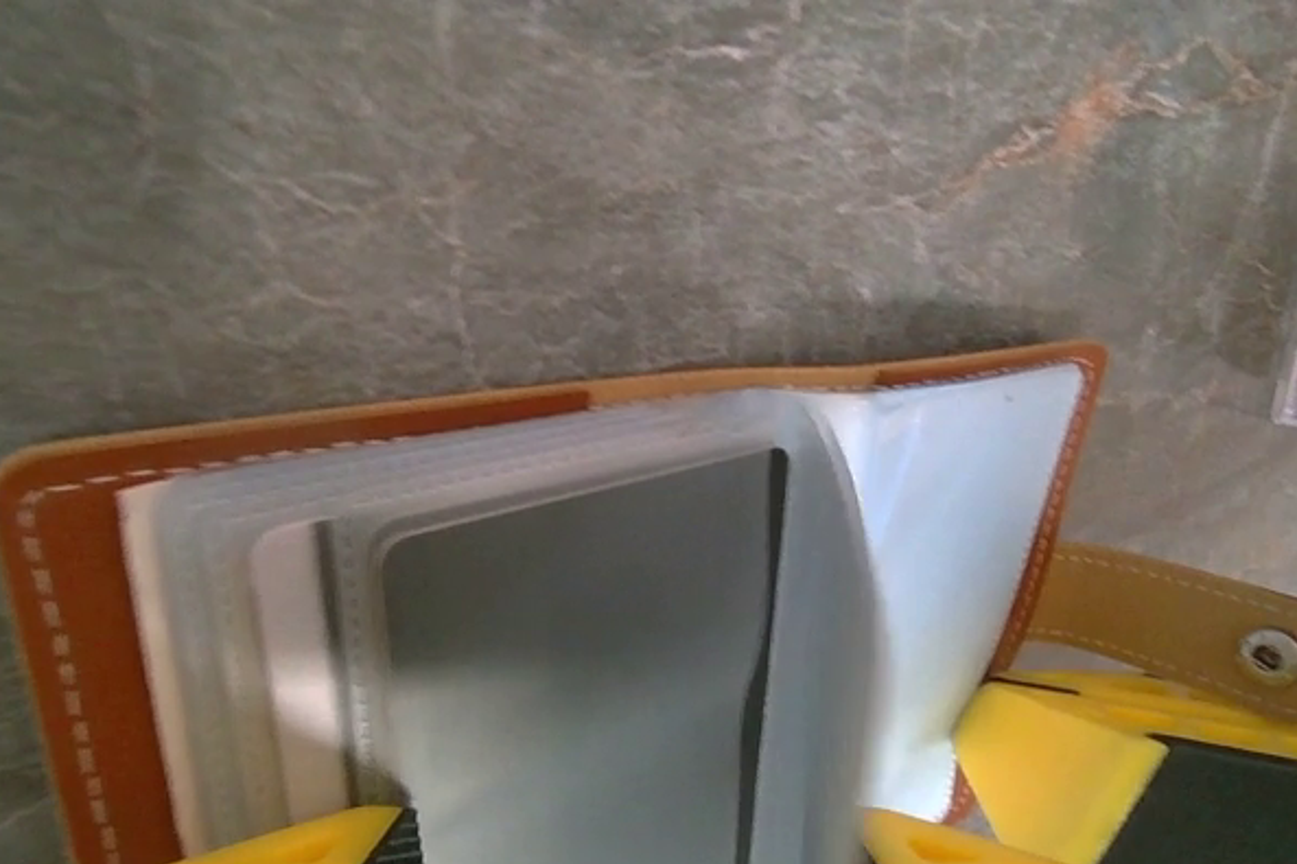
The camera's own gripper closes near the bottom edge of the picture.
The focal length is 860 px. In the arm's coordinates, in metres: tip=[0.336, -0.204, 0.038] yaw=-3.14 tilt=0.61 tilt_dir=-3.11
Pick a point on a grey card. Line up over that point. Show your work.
Grey card: at (576, 701)
Spot straight below the gripper: (540, 760)
Error right in the image ≈ 0.005 m
Error up in the image ≈ 0.007 m
Image right, in the arm's axes = (cos(yaw), sin(yaw)) = (cos(-3.14), sin(-3.14)) = (-1.000, -0.002)
Image up, in the arm's axes = (-sin(yaw), cos(yaw)) = (0.002, -1.000)
Move = error right × image right + error up × image up = 0.005 × (-1.000, -0.002) + 0.007 × (0.002, -1.000) = (-0.005, -0.007) m
Goal = tip + move = (0.336, -0.204) + (-0.005, -0.007) = (0.331, -0.211) m
Length of the move = √((-0.005)² + (-0.007)²) = 0.009 m
Lined up to begin with (within 0.02 m)? 0.009 < 0.02, so yes
